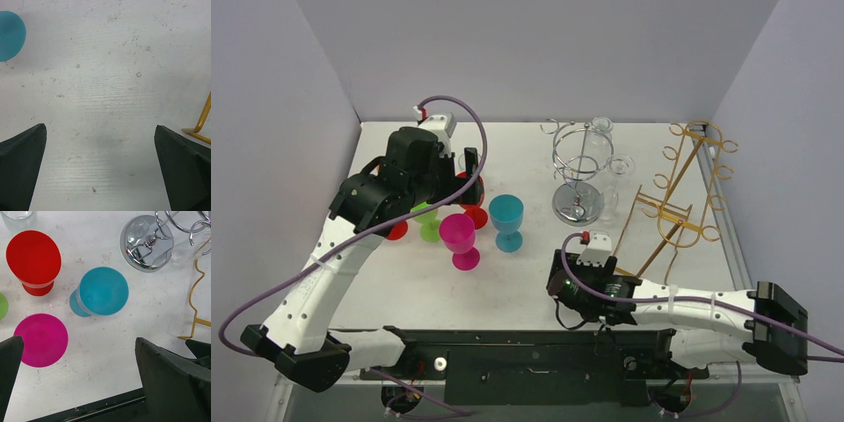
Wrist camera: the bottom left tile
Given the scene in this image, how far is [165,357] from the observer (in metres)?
0.100

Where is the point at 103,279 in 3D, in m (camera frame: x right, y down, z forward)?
(-0.004, -0.067, 0.348)

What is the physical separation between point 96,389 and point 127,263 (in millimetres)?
334

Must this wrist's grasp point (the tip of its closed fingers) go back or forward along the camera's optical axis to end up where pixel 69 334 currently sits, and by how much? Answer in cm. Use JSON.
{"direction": "forward", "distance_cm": 31.0}

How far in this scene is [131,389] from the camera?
19.76 inches

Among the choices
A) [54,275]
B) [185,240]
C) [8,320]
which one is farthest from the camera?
[185,240]

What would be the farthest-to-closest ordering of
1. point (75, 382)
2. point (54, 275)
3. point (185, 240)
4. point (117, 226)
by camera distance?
point (185, 240)
point (117, 226)
point (75, 382)
point (54, 275)

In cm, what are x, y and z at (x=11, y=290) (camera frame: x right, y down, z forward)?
(-21.6, -6.1, 42.0)

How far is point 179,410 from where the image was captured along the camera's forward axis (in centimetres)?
8.2

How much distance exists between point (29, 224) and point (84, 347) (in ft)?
0.964

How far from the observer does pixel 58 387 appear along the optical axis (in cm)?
44.6

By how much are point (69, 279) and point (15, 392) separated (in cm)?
29.6

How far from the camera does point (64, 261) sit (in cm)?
45.9

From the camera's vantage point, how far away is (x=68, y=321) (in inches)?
18.02

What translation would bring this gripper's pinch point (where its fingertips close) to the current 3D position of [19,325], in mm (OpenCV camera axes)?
(-106, -6, 124)

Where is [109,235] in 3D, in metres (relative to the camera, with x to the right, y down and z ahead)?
(0.010, -0.208, 0.495)

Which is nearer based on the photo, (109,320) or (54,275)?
(54,275)

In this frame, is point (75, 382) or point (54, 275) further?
point (75, 382)

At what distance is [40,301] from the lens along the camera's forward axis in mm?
439

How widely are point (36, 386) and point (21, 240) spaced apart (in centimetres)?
32.1

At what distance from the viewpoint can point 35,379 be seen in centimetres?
43.1

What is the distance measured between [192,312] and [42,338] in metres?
0.443

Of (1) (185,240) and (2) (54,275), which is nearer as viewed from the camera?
(2) (54,275)

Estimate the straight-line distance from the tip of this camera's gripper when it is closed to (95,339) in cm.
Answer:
33.1

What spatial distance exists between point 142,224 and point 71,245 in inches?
7.58

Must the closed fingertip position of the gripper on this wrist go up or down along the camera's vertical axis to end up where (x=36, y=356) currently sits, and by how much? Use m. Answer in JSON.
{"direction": "down", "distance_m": 0.042}

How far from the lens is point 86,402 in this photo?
46.5cm
